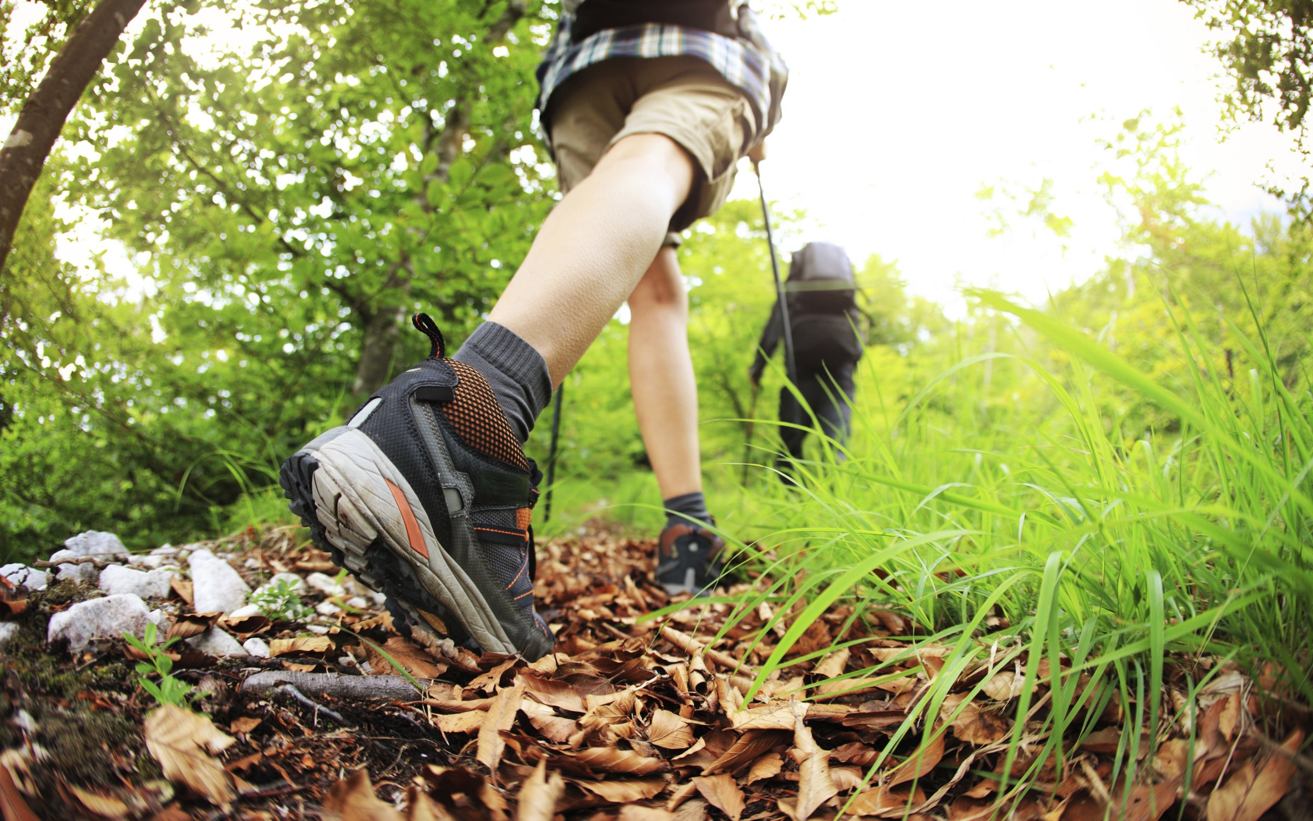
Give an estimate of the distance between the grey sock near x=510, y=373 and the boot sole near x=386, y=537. 17.5 centimeters
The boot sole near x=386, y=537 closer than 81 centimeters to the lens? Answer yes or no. Yes
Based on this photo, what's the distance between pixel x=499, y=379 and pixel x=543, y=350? 5.3 centimeters
